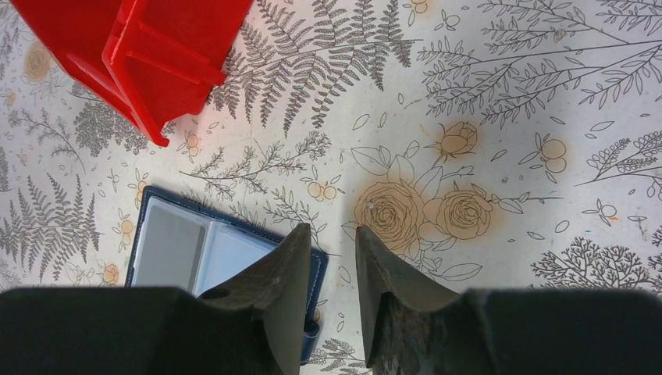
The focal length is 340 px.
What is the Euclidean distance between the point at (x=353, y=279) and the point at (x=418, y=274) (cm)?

~11.4 cm

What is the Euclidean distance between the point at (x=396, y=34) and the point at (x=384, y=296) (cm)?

~16.6 cm

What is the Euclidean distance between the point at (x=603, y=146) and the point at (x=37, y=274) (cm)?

~44.5 cm

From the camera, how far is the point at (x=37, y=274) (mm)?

The depth is 314 mm.

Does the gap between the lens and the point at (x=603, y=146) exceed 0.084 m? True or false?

true

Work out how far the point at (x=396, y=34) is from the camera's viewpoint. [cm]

I'd estimate 19.3 cm.

